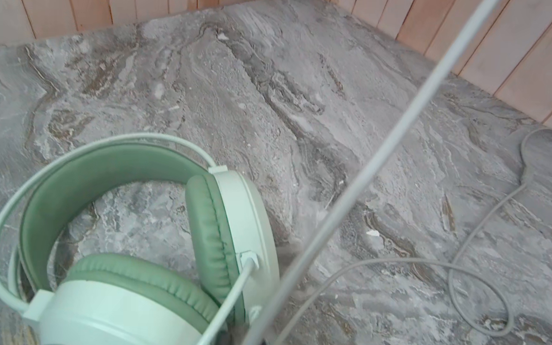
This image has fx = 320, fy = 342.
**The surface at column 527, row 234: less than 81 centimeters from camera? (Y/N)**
Y

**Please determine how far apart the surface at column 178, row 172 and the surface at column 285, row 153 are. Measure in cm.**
Around 13.7 centimeters, point to point.

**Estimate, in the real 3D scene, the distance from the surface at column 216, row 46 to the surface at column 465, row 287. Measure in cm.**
roughly 43.9 centimeters

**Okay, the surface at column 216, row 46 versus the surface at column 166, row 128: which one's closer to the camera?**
The surface at column 166, row 128.

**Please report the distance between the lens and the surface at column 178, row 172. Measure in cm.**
That's 28.1 centimeters.

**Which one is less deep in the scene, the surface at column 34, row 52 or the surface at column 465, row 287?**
It looks like the surface at column 465, row 287 is nearer.

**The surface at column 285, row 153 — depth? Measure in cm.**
37.4 centimeters, roughly.

